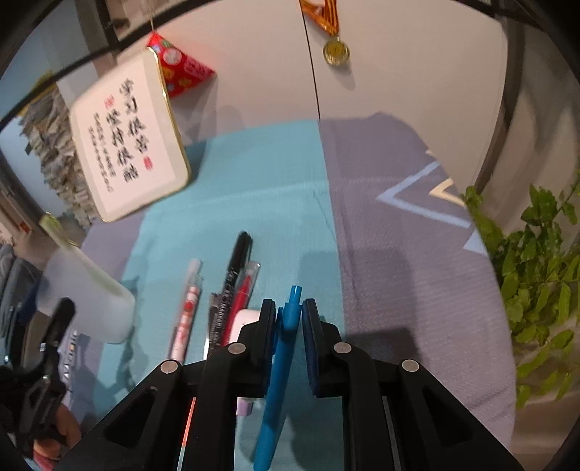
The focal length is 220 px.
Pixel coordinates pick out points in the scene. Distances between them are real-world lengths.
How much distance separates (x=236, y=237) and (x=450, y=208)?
0.753 ft

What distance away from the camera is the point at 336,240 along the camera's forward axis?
0.644 ft

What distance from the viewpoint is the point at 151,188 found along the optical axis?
27.7 cm

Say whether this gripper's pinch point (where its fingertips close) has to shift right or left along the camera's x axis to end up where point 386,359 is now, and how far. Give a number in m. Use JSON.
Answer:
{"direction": "right", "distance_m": 0.067}

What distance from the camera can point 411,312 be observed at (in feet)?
0.479

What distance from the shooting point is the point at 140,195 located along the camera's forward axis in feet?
0.911

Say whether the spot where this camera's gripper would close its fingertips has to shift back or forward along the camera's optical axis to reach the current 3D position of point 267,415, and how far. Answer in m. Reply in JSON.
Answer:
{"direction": "back", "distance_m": 0.035}

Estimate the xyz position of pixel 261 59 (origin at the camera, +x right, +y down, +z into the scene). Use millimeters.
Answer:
(-61, -428, 374)

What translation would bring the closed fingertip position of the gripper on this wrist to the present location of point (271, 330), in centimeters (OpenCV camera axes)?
(-0.8, 0.0, -3.5)

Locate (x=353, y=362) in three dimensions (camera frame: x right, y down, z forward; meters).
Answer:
(0.023, 0.041, 0.070)

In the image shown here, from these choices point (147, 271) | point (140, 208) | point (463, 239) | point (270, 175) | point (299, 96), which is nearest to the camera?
point (463, 239)

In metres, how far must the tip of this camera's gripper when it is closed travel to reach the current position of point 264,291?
0.055

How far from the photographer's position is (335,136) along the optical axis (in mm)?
301

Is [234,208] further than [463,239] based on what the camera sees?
Yes

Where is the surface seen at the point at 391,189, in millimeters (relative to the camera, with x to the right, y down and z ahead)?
(112, -63, 219)

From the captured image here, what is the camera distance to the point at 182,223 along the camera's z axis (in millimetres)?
247

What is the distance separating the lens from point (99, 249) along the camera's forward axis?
0.855 feet

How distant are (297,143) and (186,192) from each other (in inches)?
6.87

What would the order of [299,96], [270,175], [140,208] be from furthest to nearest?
[299,96] > [140,208] > [270,175]

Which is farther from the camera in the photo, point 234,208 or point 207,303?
point 234,208

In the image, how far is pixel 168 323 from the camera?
0.577ft

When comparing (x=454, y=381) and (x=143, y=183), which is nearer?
(x=454, y=381)

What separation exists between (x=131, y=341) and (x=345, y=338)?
0.666 ft

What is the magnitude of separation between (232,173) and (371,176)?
179 millimetres

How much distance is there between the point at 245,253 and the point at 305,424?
0.487 ft

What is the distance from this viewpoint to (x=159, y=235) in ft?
0.803

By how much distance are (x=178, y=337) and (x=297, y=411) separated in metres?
0.111
